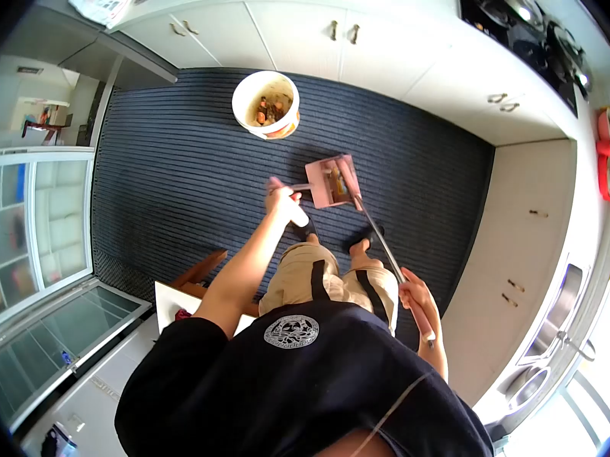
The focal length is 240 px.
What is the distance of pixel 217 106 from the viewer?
4.057 ft

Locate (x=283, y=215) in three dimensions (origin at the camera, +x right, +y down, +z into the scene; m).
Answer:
(-0.048, -0.029, 0.531)

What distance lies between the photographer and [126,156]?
1.326m

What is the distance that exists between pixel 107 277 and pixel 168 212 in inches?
40.83

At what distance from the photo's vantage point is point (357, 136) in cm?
122.7

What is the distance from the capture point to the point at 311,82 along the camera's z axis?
1.171 metres

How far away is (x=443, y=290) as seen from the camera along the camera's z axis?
49.28 inches

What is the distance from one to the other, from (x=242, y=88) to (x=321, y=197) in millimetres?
676

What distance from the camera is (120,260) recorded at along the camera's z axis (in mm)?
1499

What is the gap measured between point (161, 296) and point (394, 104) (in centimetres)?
152.3

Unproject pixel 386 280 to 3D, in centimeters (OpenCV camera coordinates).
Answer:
(23.7, 15.1, 64.6)

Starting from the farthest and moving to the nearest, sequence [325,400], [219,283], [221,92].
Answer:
[221,92], [219,283], [325,400]

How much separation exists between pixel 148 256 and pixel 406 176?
182.7 centimetres

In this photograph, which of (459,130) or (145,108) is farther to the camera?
(145,108)

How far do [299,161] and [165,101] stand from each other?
3.462 ft

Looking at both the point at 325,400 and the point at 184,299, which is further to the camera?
the point at 184,299

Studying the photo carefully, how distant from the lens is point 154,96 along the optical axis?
1208 mm

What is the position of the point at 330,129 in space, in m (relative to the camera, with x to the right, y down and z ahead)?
(0.143, -0.556, 1.234)

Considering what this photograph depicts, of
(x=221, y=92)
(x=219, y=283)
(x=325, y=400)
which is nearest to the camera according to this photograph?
(x=325, y=400)

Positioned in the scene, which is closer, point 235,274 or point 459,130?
point 235,274

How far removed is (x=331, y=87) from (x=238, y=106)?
1.877 ft

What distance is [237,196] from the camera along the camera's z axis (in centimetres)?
134.8

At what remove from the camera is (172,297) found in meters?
0.774
